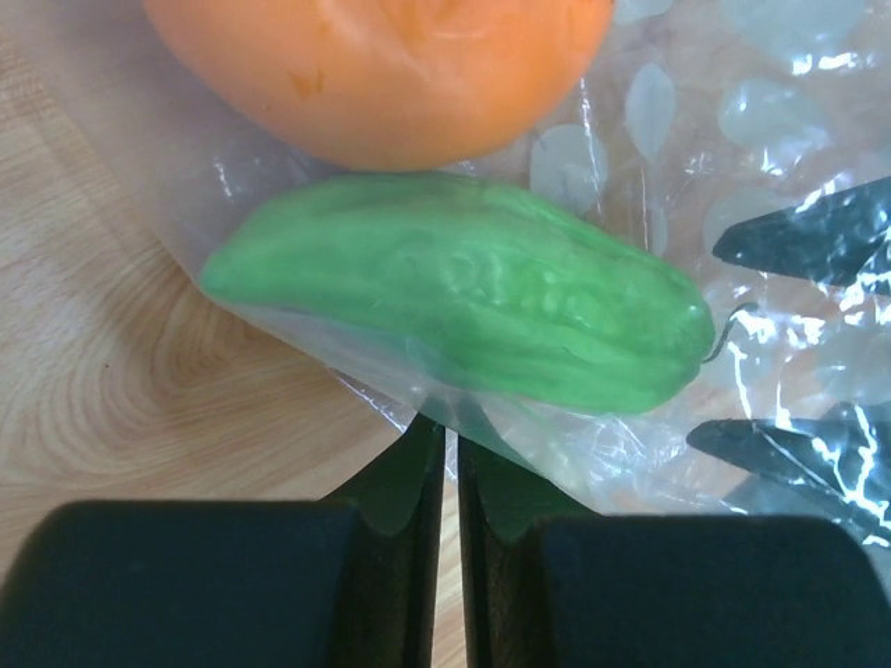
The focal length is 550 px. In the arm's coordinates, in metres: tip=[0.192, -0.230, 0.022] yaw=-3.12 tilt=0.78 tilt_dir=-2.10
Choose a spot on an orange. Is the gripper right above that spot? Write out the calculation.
Orange: at (372, 84)
Going straight down, the gripper lands at: (432, 399)
Gap right in the image ≈ -0.031 m
Gap up in the image ≈ 0.074 m
Image right, in the arm's axes = (cos(yaw), sin(yaw)) = (cos(-3.12), sin(-3.12)) = (-1.000, -0.022)
Image up, in the arm's axes = (-sin(yaw), cos(yaw)) = (0.022, -1.000)
Move = gap right * image right + gap up * image up = -0.031 * (-1.000, -0.022) + 0.074 * (0.022, -1.000) = (0.033, -0.073) m
Target = tip + move = (0.192, -0.230) + (0.033, -0.073) = (0.225, -0.303) m
Length of the move = sqrt(0.033^2 + (-0.073)^2) = 0.080 m
Lined up (within 0.02 m)? 0.080 >= 0.02, so no
